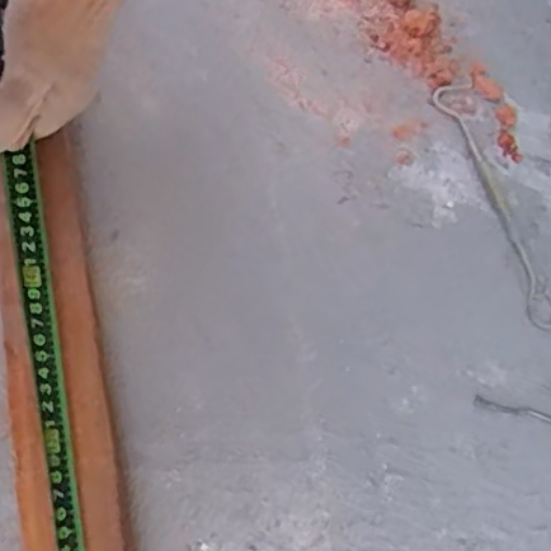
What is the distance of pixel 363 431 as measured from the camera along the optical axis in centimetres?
50.4

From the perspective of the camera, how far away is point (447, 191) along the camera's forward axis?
573 mm

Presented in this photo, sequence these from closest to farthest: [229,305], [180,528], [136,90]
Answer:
[180,528] < [229,305] < [136,90]

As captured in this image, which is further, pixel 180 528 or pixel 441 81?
pixel 441 81

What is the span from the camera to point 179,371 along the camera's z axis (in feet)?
1.644

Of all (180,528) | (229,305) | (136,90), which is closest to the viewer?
(180,528)

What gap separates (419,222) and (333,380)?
0.136 meters

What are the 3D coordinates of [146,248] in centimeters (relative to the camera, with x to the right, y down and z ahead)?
(-9.0, -1.9, 53.2)

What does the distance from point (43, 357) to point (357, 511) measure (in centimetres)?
21.6

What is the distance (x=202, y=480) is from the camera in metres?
0.483

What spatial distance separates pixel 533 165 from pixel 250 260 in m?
0.233

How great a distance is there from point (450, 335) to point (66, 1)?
1.073 ft

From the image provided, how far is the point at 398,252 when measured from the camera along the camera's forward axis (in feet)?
1.807

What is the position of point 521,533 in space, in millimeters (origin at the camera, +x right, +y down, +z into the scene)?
(153, 161, 488)

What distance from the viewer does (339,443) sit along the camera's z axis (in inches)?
19.68

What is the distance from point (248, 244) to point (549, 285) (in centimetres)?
21.5

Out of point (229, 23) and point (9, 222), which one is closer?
point (9, 222)

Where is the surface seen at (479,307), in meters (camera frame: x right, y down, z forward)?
(0.141, 0.022, 0.538)

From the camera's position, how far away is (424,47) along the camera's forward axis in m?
0.616

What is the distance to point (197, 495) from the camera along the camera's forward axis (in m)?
0.480

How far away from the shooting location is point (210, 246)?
0.537m

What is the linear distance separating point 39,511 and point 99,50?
0.269 meters
